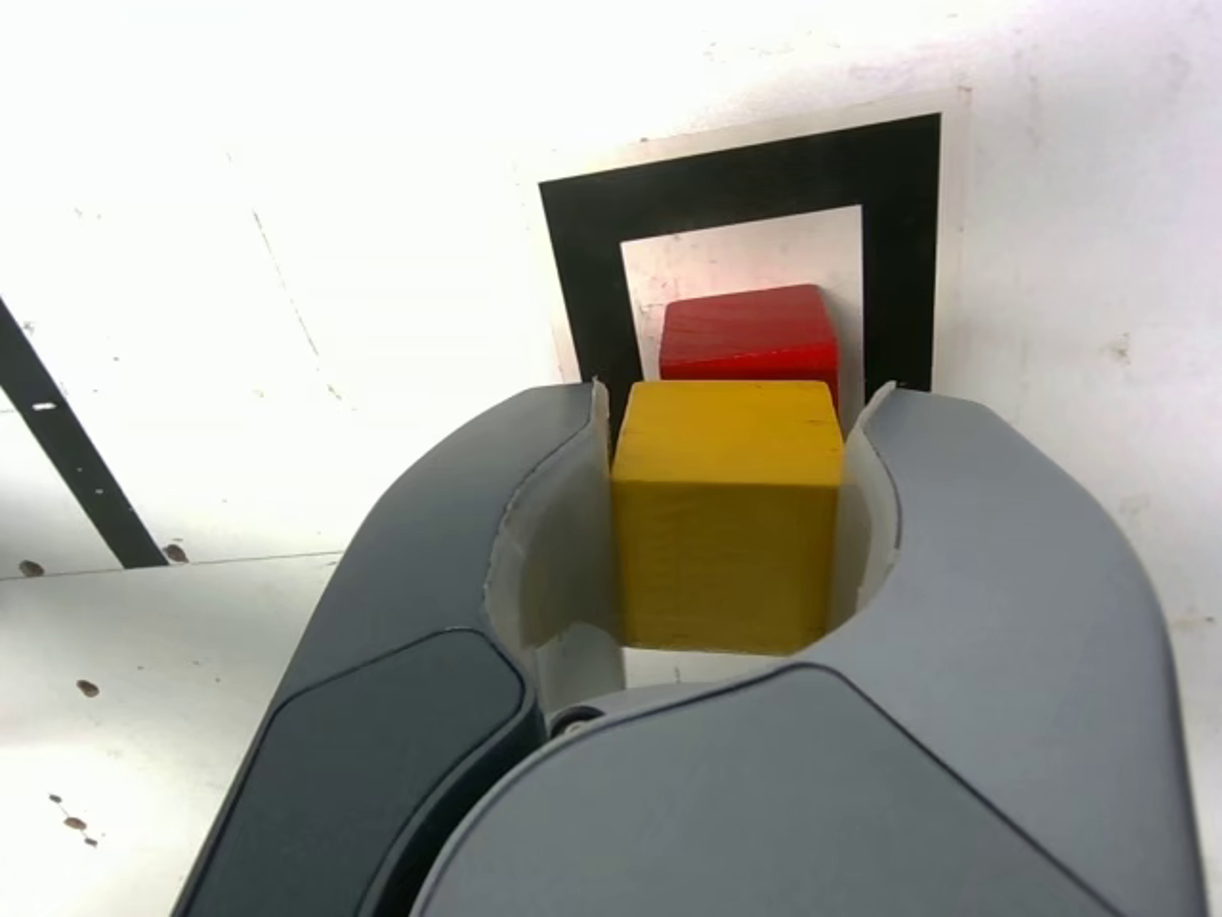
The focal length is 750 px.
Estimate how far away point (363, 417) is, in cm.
23.2
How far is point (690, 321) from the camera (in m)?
0.18
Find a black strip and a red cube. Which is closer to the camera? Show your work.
Black strip: at (27, 383), depth ≈ 23.8 cm
Red cube: at (760, 333), depth ≈ 17.0 cm
Compare the depths: 17.0 < 23.8
Closer: red cube
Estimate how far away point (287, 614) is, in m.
0.28
